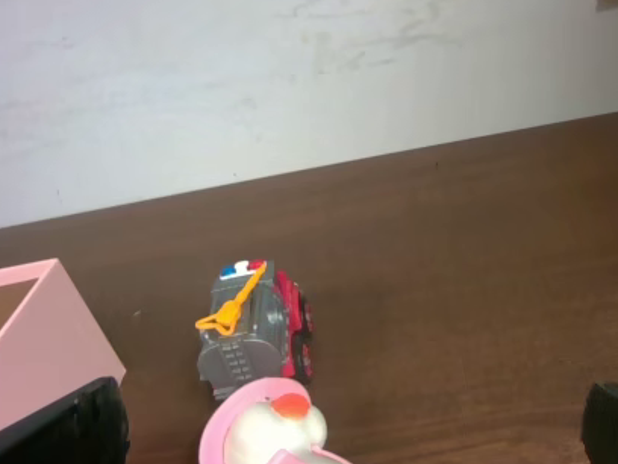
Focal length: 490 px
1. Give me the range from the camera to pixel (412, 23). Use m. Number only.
0.537
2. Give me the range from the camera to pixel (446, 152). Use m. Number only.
0.586
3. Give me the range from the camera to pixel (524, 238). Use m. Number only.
0.405
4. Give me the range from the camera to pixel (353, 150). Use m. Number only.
0.621
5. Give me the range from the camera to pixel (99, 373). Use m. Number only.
0.336
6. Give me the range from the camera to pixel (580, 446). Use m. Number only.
0.244
